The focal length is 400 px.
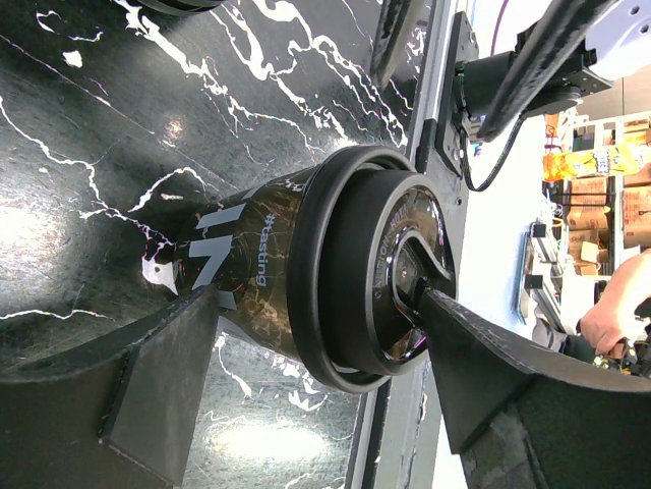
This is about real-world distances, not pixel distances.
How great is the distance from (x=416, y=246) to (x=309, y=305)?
0.163 ft

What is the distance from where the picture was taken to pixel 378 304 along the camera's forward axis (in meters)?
0.125

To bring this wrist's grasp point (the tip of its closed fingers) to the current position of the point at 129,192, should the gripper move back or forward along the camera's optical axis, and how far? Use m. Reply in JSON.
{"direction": "forward", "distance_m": 0.021}

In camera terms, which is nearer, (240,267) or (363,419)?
(240,267)

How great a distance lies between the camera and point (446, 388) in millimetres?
122

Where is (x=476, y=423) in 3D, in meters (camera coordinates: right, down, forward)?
(0.037, 0.044, 0.098)

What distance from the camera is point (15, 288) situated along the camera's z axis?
5.45 inches

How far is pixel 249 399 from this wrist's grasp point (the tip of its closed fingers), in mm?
107

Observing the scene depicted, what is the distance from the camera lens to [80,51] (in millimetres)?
155

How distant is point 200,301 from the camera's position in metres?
0.126

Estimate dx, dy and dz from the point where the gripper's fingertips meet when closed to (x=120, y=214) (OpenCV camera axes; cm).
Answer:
(-8.6, -3.4, 1.8)

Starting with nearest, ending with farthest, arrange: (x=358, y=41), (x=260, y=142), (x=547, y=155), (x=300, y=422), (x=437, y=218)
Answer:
(x=437, y=218) → (x=260, y=142) → (x=300, y=422) → (x=358, y=41) → (x=547, y=155)

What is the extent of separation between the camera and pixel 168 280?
7.26 inches

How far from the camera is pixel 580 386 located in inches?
2.39

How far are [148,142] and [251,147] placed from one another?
0.062m

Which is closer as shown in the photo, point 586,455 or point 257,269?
point 586,455

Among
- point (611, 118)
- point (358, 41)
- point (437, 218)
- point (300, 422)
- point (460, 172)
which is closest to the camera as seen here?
point (437, 218)

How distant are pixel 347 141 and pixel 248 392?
19.0 centimetres

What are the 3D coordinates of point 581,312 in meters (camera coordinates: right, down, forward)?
(0.677, 0.170, 1.046)

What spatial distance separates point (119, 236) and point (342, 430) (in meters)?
0.212

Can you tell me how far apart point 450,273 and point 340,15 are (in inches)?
9.11

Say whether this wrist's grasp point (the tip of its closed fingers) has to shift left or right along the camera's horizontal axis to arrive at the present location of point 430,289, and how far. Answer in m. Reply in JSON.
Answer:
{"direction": "right", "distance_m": 0.040}

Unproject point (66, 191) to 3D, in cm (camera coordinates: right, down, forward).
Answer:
(-10.0, -2.2, 15.1)

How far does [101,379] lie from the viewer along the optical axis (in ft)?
0.229

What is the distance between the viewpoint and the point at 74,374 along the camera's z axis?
0.065 meters

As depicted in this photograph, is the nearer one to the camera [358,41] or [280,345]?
[280,345]
